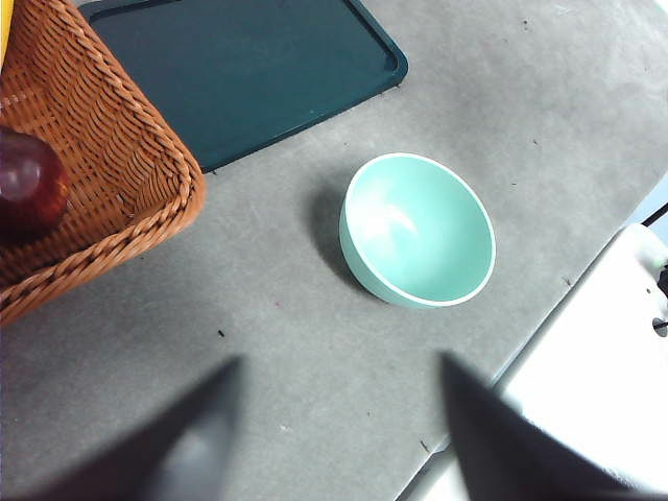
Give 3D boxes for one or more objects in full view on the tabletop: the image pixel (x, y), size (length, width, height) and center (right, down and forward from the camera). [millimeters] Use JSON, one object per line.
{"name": "mint green bowl", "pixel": [412, 232], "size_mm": [119, 112, 52], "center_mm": [56, -9, 363]}

